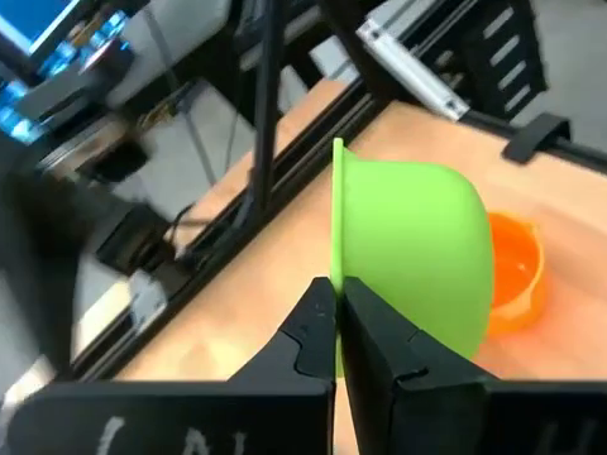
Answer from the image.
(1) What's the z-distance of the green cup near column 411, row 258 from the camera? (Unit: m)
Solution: Roughly 0.113 metres.
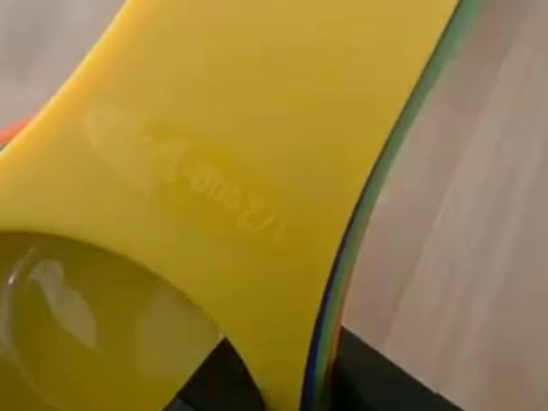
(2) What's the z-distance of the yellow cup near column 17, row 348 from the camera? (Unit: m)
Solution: Roughly 0.109 metres.
